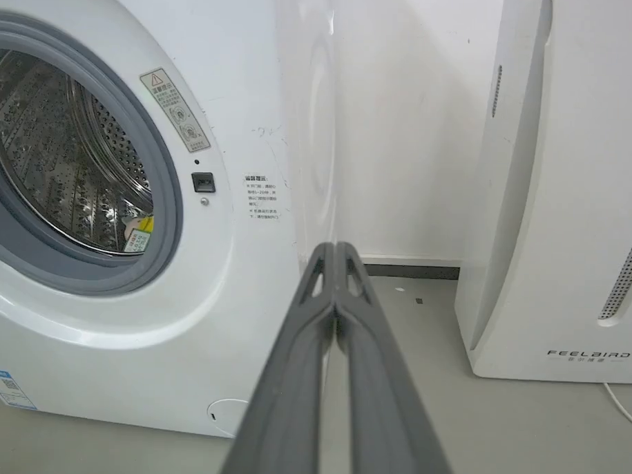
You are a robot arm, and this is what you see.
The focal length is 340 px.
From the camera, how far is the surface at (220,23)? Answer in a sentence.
The z-distance from the camera to the surface at (220,23) is 27.3 centimetres.
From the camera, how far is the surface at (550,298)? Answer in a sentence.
The z-distance from the camera to the surface at (550,298) is 53.0 centimetres.
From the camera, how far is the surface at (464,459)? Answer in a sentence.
The z-distance from the camera to the surface at (464,459) is 55.1 centimetres.
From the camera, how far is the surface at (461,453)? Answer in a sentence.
The z-distance from the camera to the surface at (461,453) is 55.8 centimetres.
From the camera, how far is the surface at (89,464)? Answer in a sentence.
The z-distance from the camera to the surface at (89,464) is 58.2 centimetres.
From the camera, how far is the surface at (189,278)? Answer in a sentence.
The z-distance from the camera to the surface at (189,278) is 43.9 centimetres.
